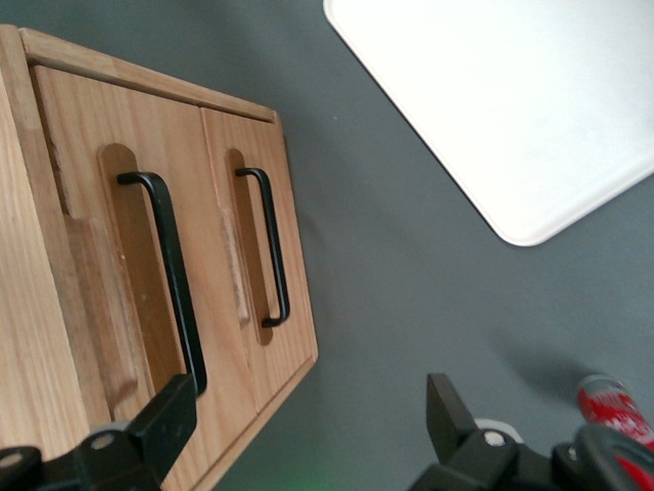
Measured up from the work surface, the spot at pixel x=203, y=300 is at 22 cm.
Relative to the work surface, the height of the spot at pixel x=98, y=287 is 31 cm.
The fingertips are 36 cm off the work surface.
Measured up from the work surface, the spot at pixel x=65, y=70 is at 30 cm.
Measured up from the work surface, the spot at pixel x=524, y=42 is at 0 cm.
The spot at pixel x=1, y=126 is 34 cm above the work surface.
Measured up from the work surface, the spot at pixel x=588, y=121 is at 0 cm.
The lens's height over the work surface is 48 cm.
